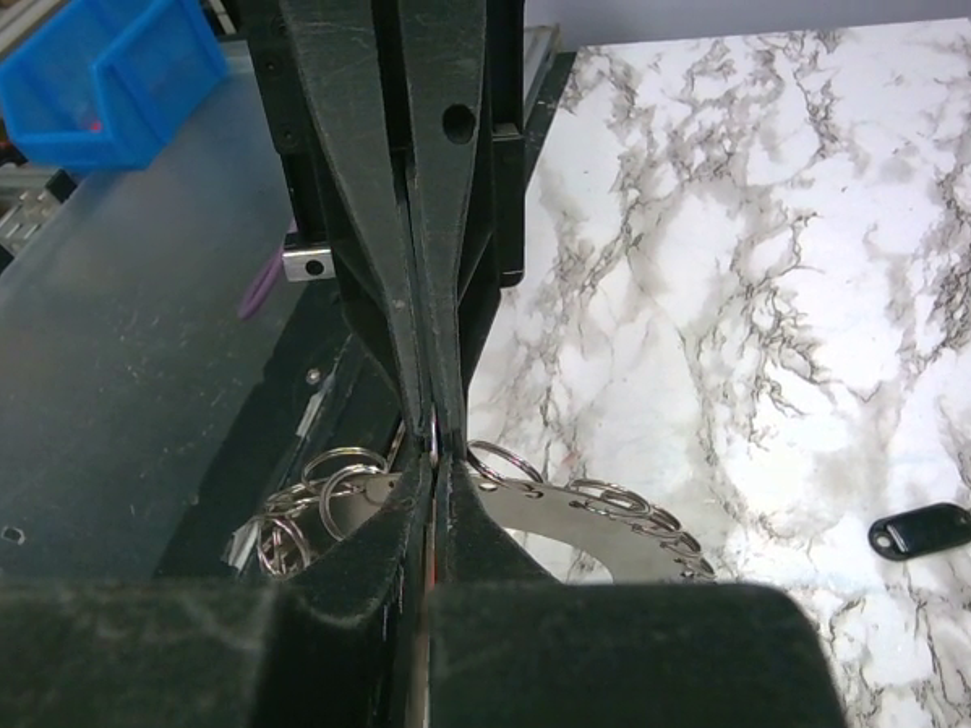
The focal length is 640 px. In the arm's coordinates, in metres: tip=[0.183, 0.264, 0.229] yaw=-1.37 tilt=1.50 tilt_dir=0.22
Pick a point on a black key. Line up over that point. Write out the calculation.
Black key: pixel (934, 527)
Going straight down, the gripper lands at: (547, 677)
Gap right in the image ≈ 0.199 m
Gap up in the image ≈ 0.056 m
Image right, in the arm's axes = (cos(yaw), sin(yaw)) = (cos(-1.37), sin(-1.37)) = (0.199, -0.980)
Image up, in the arm's axes = (-sin(yaw), cos(yaw)) = (0.980, 0.199)
Move = gap right × image right + gap up × image up = 0.199 × (0.199, -0.980) + 0.056 × (0.980, 0.199) = (0.094, -0.184) m
Target = tip + move = (0.183, 0.264) + (0.094, -0.184) = (0.277, 0.080) m
Distance to move = √(0.094² + (-0.184)²) = 0.207 m
Lined up before the move (within 0.02 m)? 0.207 ≥ 0.02, so no
